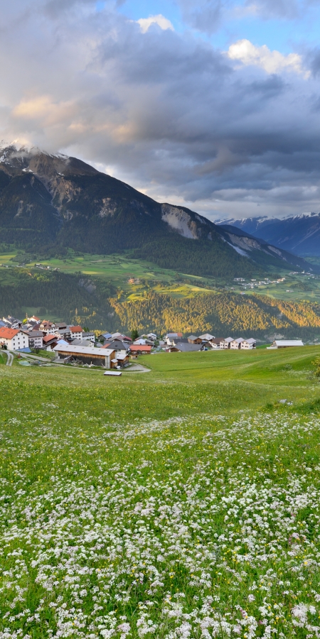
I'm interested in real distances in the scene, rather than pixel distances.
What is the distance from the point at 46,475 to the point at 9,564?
854 centimetres

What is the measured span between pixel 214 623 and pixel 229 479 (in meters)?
8.22

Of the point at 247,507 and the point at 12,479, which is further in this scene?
the point at 12,479

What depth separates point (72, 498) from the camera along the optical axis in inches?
611

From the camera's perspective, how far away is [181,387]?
50.1 meters

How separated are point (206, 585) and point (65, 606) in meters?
3.84

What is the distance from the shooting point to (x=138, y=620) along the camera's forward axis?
25.9ft

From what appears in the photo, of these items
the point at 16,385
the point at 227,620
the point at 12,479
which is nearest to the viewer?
the point at 227,620

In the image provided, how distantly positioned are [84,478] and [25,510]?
340 cm

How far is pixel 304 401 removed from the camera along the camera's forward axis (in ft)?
105

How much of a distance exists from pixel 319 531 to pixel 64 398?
32654 mm

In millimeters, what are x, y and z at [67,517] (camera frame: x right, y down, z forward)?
(-3960, 8547, 13922)

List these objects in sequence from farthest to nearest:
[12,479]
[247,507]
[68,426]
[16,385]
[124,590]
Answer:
[16,385], [68,426], [12,479], [247,507], [124,590]

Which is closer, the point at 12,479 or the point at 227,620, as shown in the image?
the point at 227,620

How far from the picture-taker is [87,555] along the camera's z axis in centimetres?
1109

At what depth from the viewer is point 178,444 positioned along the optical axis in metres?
21.6

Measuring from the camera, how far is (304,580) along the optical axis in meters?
8.97

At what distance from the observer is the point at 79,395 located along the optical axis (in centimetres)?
4050

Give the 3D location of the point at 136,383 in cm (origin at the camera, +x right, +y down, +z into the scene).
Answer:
(-438, 1207, 6141)

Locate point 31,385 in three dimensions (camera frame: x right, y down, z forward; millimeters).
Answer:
(-17358, 8992, 43781)

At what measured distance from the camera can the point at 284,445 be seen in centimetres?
1877

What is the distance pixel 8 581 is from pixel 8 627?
5.85ft

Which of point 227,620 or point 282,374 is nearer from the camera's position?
point 227,620
